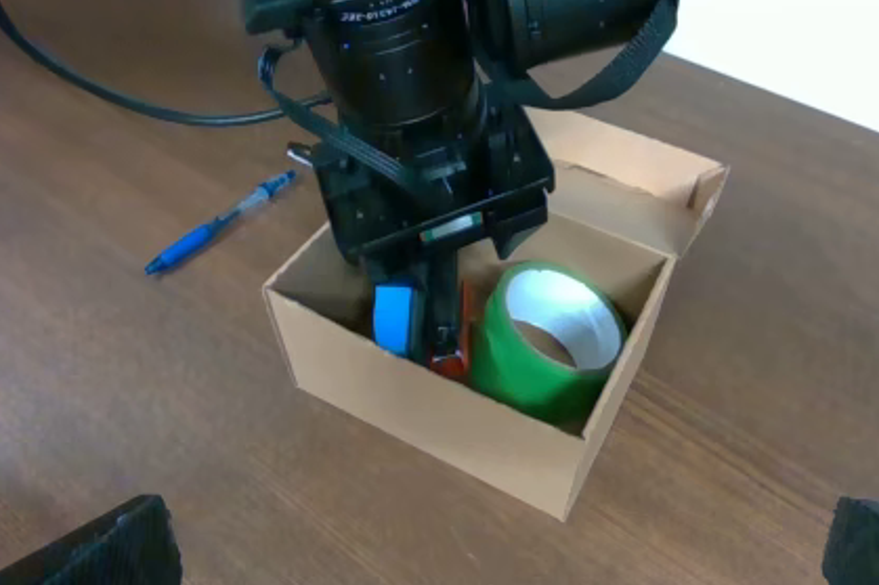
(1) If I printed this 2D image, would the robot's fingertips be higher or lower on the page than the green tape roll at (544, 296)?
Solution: Lower.
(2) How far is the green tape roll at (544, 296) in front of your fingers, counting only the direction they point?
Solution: 0.323 metres.
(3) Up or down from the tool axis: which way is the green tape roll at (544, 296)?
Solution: Down.
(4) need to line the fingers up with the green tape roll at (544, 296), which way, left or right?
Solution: Right.
